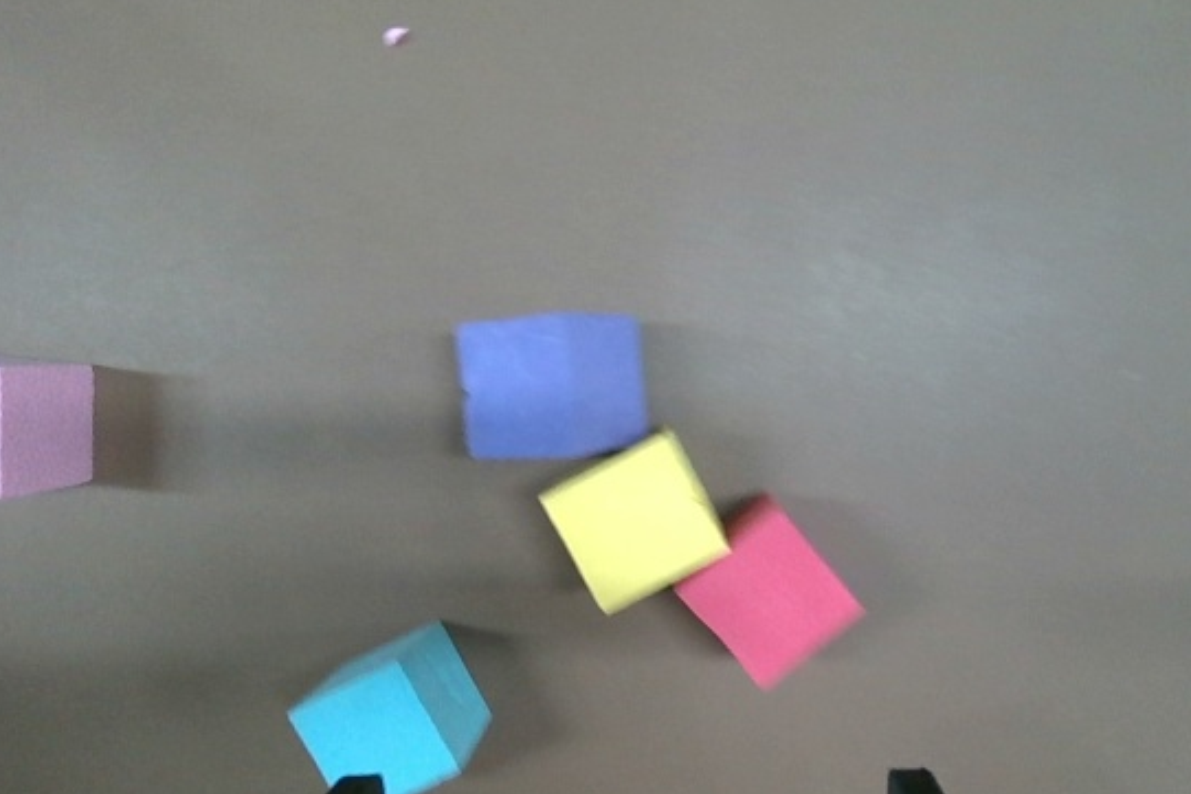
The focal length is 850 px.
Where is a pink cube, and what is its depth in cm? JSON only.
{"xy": [38, 401], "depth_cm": 38.7}
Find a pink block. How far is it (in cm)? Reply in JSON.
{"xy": [770, 599], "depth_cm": 38.3}
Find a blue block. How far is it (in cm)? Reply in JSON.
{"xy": [398, 715], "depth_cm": 38.0}
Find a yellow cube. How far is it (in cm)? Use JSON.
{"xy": [633, 517], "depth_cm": 37.3}
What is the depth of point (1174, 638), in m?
0.44
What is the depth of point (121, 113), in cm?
40.5
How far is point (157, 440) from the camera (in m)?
0.42
